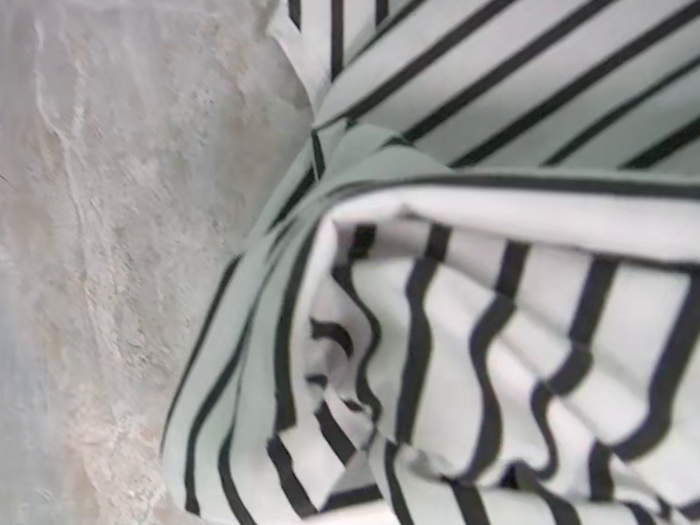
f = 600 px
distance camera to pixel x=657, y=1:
22.2 centimeters.
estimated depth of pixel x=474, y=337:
14.9 centimeters.
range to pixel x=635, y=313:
14.2 centimeters.
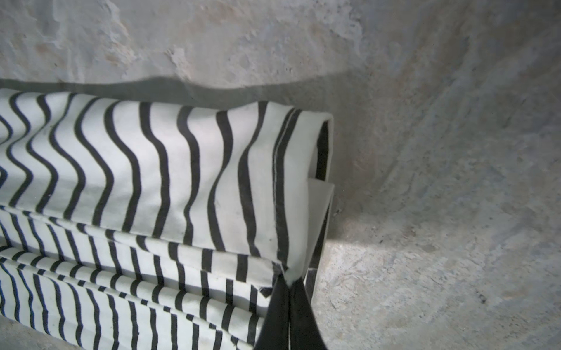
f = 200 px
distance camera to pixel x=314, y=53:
8.5 centimeters.
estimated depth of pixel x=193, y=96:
10.0 centimeters.
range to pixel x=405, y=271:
10.9 centimeters.
